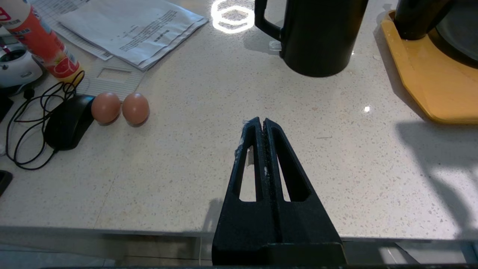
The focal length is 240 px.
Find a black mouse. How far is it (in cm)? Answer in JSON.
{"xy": [70, 120], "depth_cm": 41.4}
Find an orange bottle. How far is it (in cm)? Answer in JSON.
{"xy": [20, 19], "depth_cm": 37.2}
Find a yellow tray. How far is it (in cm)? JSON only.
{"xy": [438, 80], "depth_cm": 43.2}
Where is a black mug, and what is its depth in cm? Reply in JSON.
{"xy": [316, 36], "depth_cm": 39.7}
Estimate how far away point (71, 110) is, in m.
0.423
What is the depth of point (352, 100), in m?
0.429
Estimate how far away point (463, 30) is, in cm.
46.5
